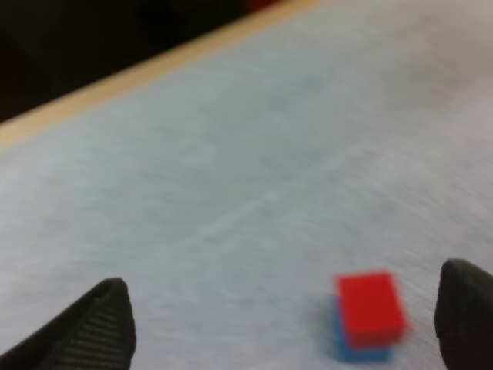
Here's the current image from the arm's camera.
Find the true width of the red cube at (373, 319). (Unit: cm) Digits only.
=> 3.9
From this vantage point, how far off is the red cube at (373, 319) in cm? Digits only.
=> 31.1
How much distance separates the camera from the blue cube at (347, 354) in cm? Digits only.
=> 34.3
